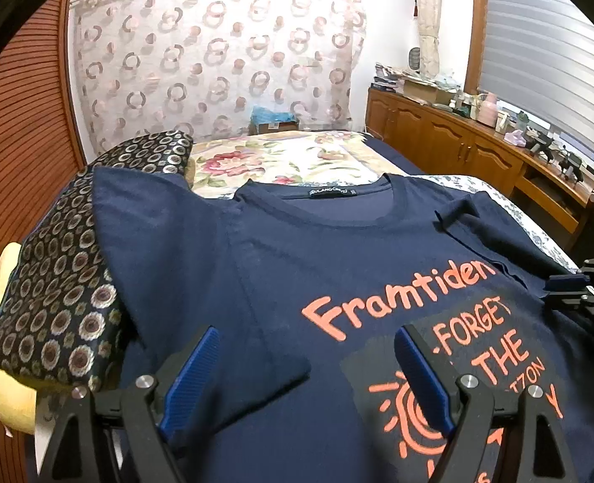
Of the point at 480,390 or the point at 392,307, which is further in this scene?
the point at 392,307

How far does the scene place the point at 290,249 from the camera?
0.773ft

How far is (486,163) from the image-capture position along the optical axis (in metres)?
1.119

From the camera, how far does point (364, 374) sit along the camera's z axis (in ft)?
0.478

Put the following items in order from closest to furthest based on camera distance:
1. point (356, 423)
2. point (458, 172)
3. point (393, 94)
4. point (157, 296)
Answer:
point (356, 423), point (157, 296), point (458, 172), point (393, 94)

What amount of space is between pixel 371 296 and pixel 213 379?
0.133 m

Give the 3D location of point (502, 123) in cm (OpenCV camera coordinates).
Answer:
(126.2, -76.9, 110.3)

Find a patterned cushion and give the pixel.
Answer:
(54, 286)

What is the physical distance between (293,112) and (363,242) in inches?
77.96

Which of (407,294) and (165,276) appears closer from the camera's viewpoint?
(165,276)

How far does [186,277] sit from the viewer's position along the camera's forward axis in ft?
0.561

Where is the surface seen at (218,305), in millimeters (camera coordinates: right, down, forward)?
(-57, 45, 175)

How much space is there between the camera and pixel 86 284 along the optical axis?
0.379ft

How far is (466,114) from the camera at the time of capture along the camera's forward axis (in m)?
1.376

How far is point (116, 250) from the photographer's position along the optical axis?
0.133 meters

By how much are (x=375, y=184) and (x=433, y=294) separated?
0.193 meters

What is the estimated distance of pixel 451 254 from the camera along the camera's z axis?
23.2 centimetres

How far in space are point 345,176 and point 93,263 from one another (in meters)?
0.949
